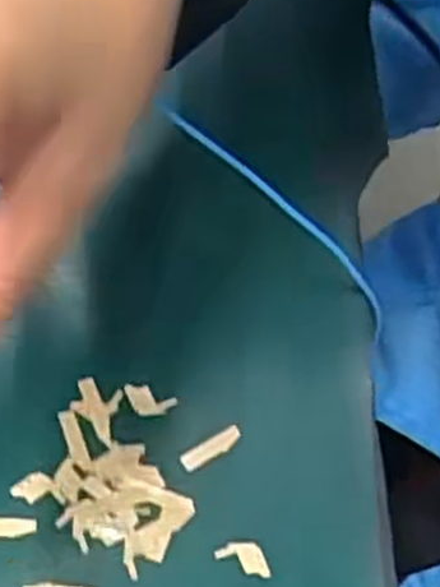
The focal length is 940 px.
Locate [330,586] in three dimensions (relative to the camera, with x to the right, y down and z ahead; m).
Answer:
(0.035, 0.092, 0.292)

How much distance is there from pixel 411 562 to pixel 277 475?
78 millimetres

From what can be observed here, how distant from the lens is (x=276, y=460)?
12.18 inches

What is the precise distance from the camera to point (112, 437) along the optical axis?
12.02 inches

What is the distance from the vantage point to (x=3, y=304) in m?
0.200

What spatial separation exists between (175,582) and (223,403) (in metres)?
0.064

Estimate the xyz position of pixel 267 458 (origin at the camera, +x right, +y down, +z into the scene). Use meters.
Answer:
(0.015, 0.055, 0.309)

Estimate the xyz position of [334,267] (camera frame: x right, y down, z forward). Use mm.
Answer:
(40, -9, 344)

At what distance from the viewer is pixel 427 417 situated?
1.301ft

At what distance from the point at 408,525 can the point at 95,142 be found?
0.671 feet

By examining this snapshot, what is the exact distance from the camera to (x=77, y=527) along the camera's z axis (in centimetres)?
28.9

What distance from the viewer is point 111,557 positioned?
28.6cm

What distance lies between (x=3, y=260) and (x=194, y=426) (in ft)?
0.429

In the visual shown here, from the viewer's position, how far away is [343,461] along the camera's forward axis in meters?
0.312

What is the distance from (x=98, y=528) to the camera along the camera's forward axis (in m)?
0.289

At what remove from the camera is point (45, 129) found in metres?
0.193
